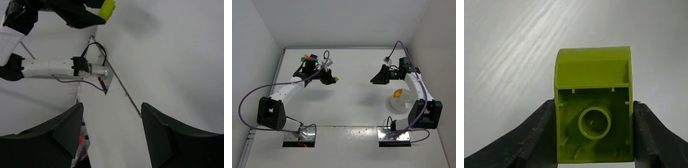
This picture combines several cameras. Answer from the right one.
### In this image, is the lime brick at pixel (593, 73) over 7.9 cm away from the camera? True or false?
True

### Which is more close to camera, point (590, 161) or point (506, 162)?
Point (506, 162)

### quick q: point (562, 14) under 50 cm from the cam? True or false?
True

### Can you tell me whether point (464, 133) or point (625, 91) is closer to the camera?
Point (625, 91)

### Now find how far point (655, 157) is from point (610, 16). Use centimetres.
27.4 cm

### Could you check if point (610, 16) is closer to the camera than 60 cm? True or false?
True

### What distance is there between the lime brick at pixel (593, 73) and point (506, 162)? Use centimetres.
6.0 cm

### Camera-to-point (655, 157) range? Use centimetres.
8.3 cm

